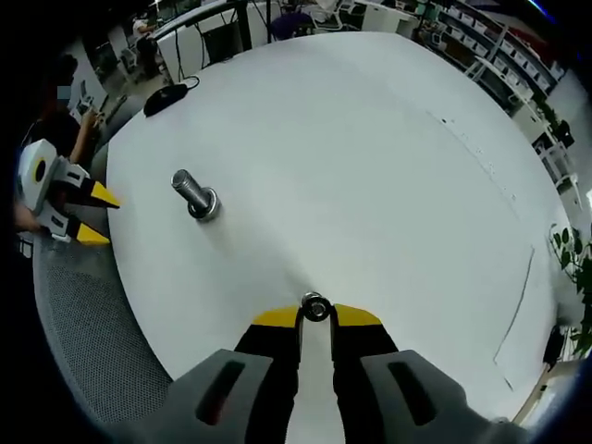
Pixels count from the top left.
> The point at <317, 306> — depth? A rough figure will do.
12 cm.
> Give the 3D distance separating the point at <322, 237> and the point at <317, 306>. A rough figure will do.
9 cm.
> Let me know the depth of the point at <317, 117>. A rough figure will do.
25 cm.
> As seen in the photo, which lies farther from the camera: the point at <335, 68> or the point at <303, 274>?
The point at <335, 68>.
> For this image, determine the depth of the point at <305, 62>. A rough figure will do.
33 cm.
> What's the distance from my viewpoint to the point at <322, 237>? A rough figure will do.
19 cm.
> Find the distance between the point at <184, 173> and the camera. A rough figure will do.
14 cm.
